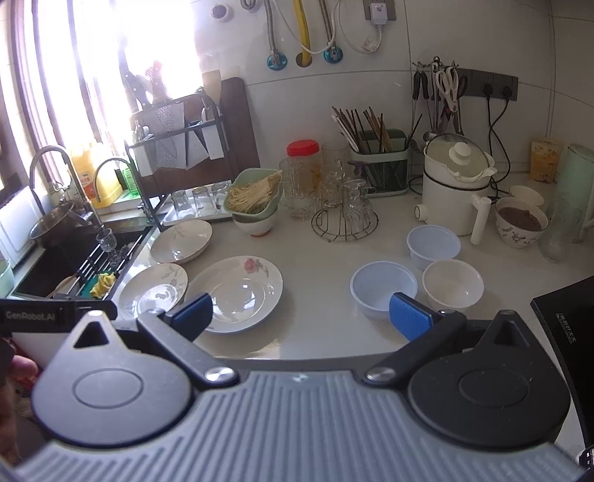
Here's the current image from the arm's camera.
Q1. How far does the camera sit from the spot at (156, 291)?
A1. The spot at (156, 291) sits 554 mm from the camera.

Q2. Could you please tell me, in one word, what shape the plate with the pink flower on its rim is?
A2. Round

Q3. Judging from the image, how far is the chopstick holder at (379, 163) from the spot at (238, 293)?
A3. From the chopstick holder at (379, 163) to the spot at (238, 293) it is 487 mm.

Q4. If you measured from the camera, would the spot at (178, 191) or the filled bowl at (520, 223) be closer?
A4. When the spot at (178, 191) and the filled bowl at (520, 223) are compared by distance to the camera, the closer is the filled bowl at (520, 223).

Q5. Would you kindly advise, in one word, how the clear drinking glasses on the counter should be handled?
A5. Gently

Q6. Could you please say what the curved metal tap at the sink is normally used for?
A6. Supplying running water

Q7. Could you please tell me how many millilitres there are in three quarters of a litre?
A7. 750 millilitres

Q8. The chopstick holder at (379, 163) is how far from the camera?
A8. The z-distance from the camera to the chopstick holder at (379, 163) is 706 mm.

